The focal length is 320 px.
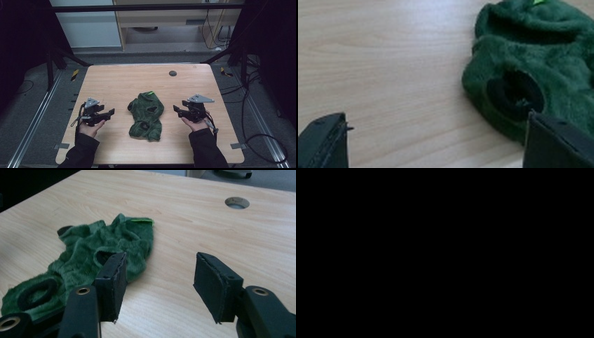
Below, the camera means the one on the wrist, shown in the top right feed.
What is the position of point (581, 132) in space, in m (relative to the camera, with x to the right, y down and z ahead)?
(0.035, 0.013, 0.089)

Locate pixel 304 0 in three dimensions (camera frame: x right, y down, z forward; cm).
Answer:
(-12.1, -7.2, 27.1)

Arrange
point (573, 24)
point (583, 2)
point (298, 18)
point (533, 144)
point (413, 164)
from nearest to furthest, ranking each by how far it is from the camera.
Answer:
point (533, 144), point (413, 164), point (298, 18), point (573, 24), point (583, 2)

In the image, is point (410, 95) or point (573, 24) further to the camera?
point (573, 24)

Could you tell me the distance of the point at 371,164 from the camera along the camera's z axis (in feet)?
0.62

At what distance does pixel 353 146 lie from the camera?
19.4 cm

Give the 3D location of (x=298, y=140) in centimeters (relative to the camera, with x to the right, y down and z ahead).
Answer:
(-3.8, 1.5, 7.9)

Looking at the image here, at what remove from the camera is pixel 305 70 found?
8.79 inches

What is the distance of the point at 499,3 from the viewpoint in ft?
1.01

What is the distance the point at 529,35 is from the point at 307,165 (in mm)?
251

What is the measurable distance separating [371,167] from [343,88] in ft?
0.21

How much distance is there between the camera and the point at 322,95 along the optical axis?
213mm

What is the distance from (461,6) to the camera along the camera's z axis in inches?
12.33

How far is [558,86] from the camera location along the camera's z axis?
8.96 inches

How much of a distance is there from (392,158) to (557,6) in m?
0.20

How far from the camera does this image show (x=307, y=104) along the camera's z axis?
20.5 cm

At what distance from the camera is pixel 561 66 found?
26.4 centimetres

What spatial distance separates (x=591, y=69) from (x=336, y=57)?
0.648 ft

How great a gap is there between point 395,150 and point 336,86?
0.06 m

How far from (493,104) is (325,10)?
165mm

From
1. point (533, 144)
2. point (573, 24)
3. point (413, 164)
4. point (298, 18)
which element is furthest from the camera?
point (573, 24)

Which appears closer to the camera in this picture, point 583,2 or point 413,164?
point 413,164
